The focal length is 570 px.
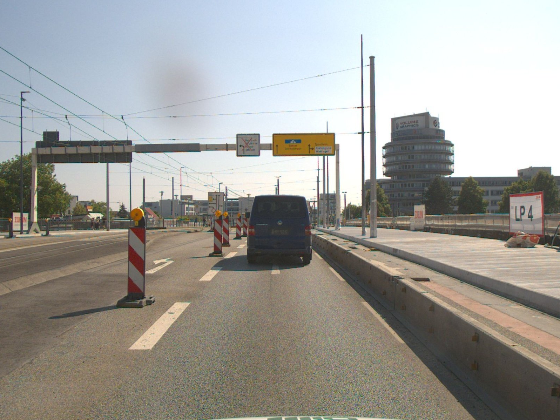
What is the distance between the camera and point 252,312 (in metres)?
8.52

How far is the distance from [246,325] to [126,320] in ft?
5.57

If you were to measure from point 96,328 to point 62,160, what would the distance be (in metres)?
50.5

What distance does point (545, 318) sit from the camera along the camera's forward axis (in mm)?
8685

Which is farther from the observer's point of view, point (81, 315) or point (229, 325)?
point (81, 315)

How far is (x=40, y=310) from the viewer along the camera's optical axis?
8607 mm

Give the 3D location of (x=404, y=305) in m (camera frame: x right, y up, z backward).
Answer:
(1.71, -1.25, -7.77)

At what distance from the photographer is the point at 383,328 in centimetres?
731

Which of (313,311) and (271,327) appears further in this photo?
(313,311)

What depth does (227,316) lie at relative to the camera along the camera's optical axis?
8188mm

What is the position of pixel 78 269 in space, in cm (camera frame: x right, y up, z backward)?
(-486, -137, -1370)

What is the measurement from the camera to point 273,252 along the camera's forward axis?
1528 centimetres

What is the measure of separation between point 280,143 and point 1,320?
4580 cm

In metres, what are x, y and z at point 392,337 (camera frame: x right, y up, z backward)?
(1.36, -1.47, -6.84)

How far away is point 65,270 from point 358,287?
6.67 meters

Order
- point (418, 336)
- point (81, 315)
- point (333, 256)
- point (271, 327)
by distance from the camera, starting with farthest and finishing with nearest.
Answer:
point (333, 256)
point (81, 315)
point (271, 327)
point (418, 336)

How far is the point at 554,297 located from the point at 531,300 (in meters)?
0.82

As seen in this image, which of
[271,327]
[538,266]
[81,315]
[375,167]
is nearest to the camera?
[271,327]

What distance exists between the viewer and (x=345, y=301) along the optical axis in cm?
961

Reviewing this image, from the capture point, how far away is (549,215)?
22262 mm

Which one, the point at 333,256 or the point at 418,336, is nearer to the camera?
the point at 418,336

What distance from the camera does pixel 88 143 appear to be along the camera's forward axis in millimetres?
53954

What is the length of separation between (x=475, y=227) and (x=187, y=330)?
86.5ft
